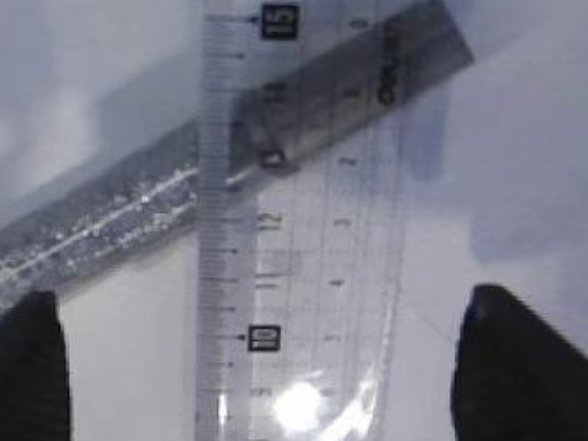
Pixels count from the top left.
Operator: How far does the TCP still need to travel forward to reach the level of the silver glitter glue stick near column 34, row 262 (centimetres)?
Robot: The silver glitter glue stick near column 34, row 262: 2.0 cm.
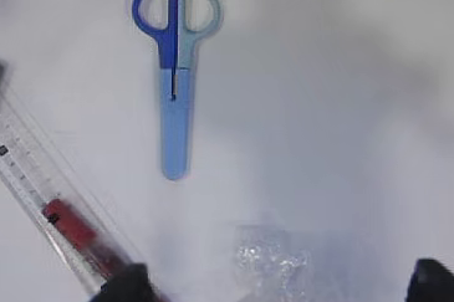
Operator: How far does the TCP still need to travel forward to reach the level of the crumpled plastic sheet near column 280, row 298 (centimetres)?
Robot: The crumpled plastic sheet near column 280, row 298: 19.7 cm.
